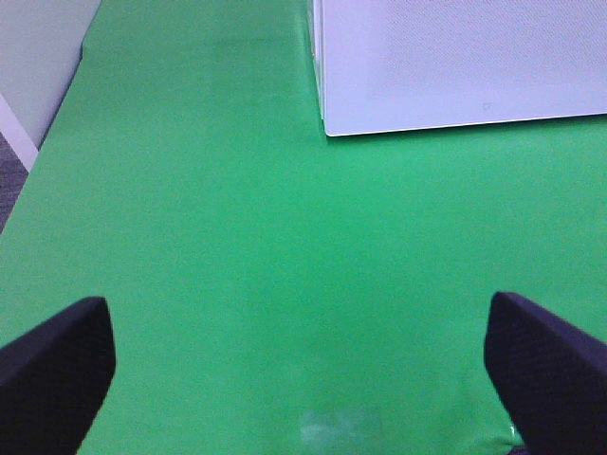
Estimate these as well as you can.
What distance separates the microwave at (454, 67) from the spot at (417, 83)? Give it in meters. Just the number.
0.040
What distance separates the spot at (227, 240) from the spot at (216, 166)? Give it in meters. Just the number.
0.112
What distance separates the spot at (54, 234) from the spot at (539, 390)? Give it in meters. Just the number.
0.496
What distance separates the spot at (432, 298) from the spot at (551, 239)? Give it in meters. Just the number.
0.136
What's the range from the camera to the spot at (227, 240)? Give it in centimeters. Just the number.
47.1
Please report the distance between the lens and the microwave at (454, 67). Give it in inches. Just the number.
19.4
